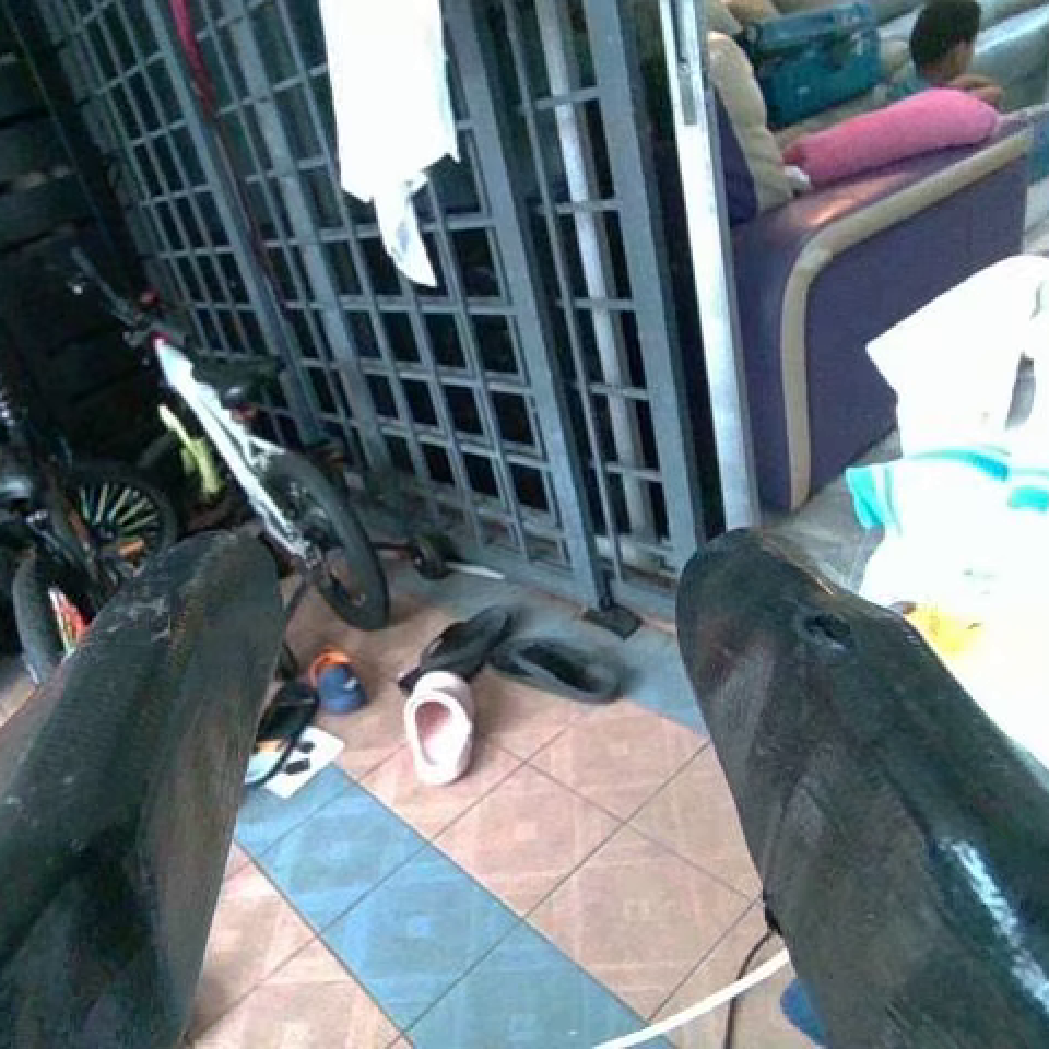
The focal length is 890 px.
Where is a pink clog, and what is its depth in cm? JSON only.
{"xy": [440, 726], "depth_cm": 131.7}
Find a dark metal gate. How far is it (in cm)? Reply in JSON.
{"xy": [435, 285], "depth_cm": 145.0}
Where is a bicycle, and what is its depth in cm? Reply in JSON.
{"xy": [237, 466], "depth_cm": 176.3}
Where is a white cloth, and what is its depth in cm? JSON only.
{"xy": [385, 101], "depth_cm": 121.9}
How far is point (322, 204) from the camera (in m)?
1.620
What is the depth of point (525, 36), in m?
1.107
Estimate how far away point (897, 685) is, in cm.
6.7
